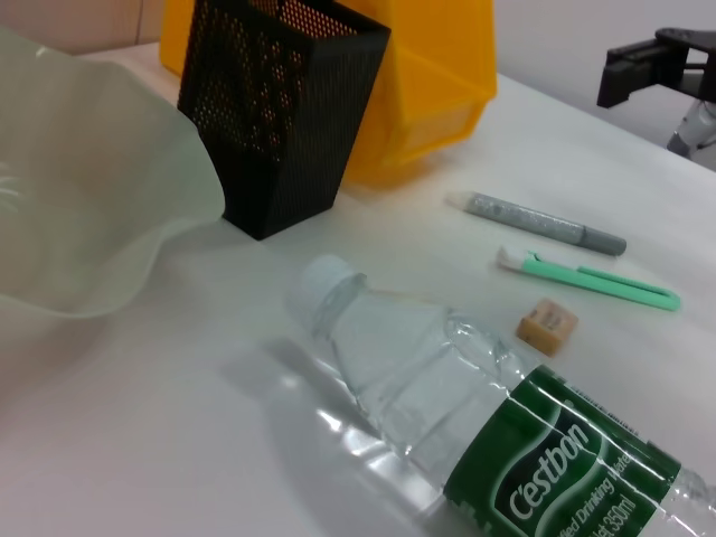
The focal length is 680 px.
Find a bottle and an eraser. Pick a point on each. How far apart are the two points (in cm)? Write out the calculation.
Bottle: pixel (480, 414), depth ≈ 23.0 cm
Eraser: pixel (546, 323), depth ≈ 35.5 cm
Difference across the image ≈ 6.2 cm
Depth difference = 35.5 - 23.0 = 12.5 cm
Straight-line distance = √(difference across the image² + depth difference²) = √(6.2² + 12.5²) = 14.0 cm
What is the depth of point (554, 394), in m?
0.230
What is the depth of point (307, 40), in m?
0.303
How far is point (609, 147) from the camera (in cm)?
69.1
